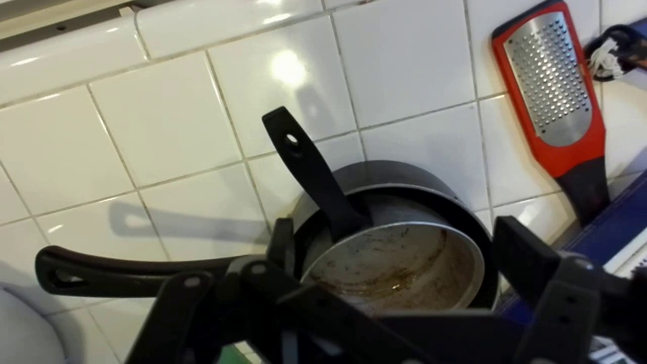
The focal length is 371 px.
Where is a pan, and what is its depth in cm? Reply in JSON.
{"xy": [394, 270], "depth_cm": 38.4}
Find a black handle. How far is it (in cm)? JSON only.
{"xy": [314, 177], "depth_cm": 23.6}
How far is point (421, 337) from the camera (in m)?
0.086
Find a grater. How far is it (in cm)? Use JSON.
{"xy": [554, 91], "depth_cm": 32.9}
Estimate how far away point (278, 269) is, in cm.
11.5
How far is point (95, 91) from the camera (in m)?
0.328
